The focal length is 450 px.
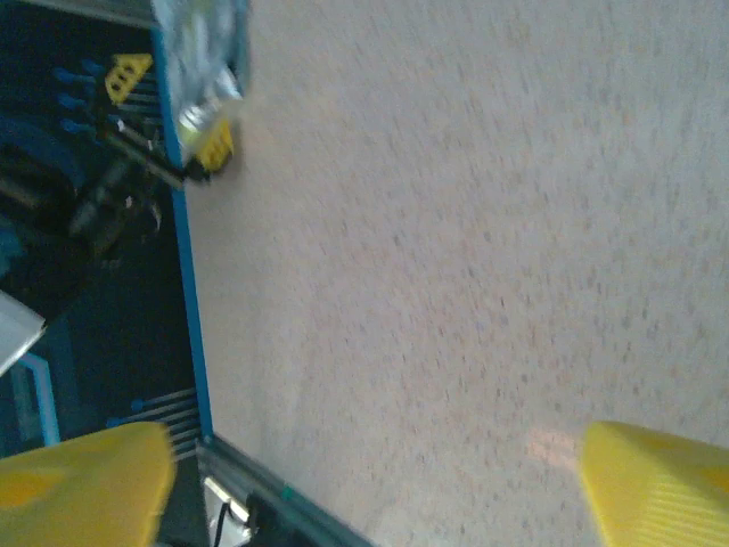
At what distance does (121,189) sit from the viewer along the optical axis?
443 mm

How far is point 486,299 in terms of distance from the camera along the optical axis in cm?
28.4

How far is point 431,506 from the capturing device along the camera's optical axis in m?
0.350

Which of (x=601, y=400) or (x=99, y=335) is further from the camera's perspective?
(x=99, y=335)

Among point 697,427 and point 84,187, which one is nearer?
point 697,427

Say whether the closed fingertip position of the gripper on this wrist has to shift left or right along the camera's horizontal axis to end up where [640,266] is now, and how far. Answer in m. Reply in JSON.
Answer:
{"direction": "right", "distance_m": 0.132}

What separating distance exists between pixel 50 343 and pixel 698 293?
2.525 ft

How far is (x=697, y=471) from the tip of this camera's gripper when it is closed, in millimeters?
56

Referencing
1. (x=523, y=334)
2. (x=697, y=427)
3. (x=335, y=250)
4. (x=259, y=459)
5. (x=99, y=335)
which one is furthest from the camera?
(x=99, y=335)

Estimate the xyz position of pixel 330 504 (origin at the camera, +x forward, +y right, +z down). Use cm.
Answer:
(46.5, -3.7, 23.7)

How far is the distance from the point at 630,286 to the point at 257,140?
1.310 feet

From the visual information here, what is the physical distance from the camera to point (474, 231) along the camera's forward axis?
28.7 centimetres

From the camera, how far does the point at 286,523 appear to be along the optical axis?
1.756 ft

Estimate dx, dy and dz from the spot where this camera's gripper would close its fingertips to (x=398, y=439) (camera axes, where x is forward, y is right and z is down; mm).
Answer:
(277, 25, 99)

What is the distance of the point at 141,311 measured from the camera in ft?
2.401

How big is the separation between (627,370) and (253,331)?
1.411 ft

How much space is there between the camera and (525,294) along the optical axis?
26.3cm

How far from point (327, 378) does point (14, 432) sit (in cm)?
51.0

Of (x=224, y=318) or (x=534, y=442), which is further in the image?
(x=224, y=318)

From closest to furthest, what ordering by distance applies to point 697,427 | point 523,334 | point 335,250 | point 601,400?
1. point 697,427
2. point 601,400
3. point 523,334
4. point 335,250

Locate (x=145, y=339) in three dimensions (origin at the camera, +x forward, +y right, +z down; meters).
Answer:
(0.735, -0.366, 0.101)

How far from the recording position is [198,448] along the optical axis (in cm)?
78.4

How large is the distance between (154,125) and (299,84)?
44.0 cm

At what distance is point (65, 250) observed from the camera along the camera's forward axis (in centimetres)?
41.3

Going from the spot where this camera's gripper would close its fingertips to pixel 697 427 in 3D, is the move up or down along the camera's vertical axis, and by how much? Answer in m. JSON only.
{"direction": "down", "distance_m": 0.035}

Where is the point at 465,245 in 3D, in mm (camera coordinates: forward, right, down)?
(293, 65, -21)

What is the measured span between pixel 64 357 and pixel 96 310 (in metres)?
0.080
